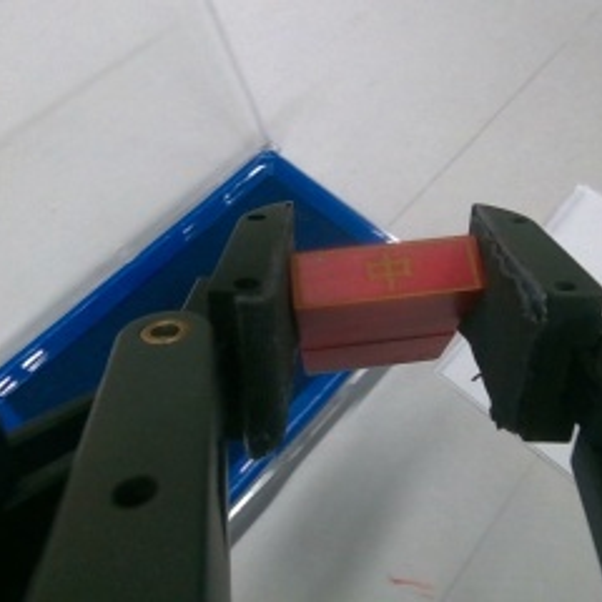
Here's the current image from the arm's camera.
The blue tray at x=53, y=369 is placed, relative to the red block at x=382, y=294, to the left in this shot.
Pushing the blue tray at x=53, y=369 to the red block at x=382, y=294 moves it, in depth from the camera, closer
